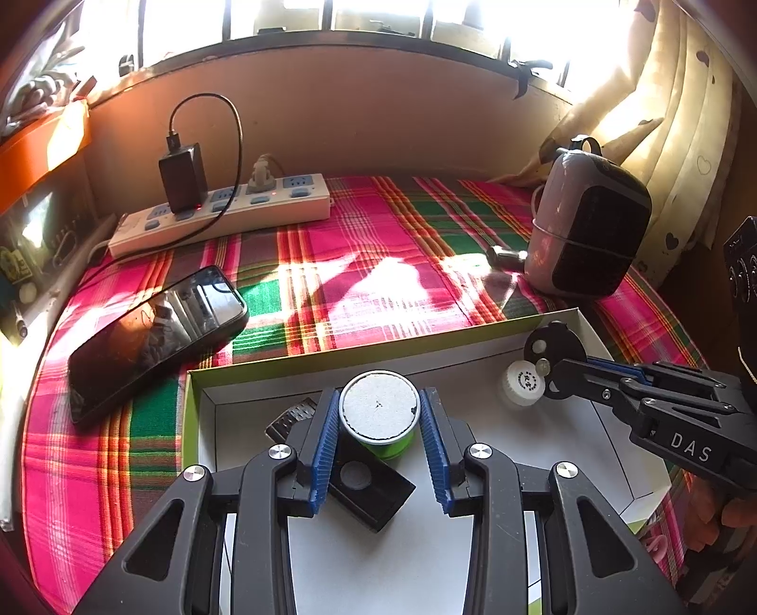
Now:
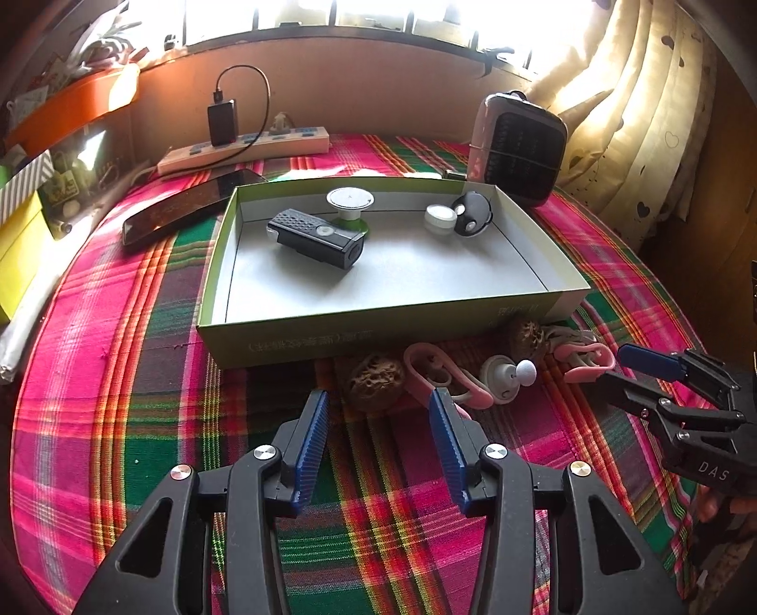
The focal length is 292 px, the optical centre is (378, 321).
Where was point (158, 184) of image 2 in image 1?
[113, 272]
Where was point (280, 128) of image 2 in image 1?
[261, 182]
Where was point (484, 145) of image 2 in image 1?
[557, 231]
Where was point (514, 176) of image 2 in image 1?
[588, 271]
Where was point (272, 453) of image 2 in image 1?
on the gripper
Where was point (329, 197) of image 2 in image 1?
[350, 411]
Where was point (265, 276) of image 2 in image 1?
hidden
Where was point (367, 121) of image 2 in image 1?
[377, 157]
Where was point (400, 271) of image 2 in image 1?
hidden
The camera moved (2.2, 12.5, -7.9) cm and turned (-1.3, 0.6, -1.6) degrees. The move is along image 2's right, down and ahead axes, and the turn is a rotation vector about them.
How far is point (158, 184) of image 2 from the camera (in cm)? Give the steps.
Same point in image 1: (113, 272)
Lens distortion: too large to triangulate
Depth ~ 28.4 cm
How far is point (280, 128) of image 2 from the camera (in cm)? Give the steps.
Same point in image 1: (261, 182)
Lens distortion: too large to triangulate
Depth ~ 33.6 cm
